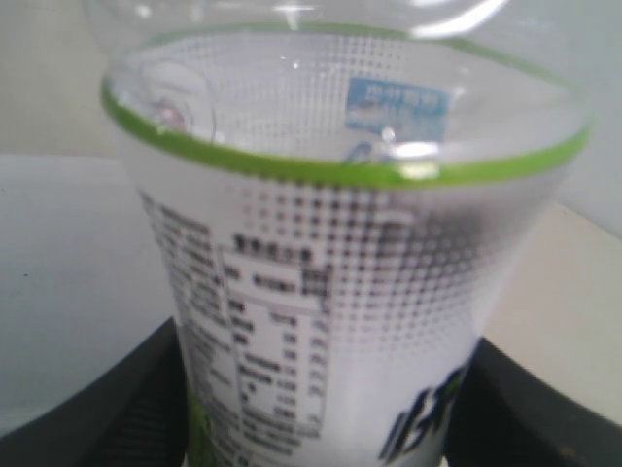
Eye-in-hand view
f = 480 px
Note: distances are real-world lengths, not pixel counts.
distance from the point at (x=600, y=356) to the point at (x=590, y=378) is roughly 2.2 cm
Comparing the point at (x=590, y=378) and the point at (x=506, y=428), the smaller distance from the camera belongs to the point at (x=506, y=428).
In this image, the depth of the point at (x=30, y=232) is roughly 24.7 cm.
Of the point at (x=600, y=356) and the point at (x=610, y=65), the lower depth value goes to the point at (x=600, y=356).
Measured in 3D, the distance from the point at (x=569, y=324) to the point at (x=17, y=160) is 34.1 cm.
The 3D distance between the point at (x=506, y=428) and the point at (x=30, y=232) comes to 24.5 cm.
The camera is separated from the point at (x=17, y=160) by 30.2 cm.
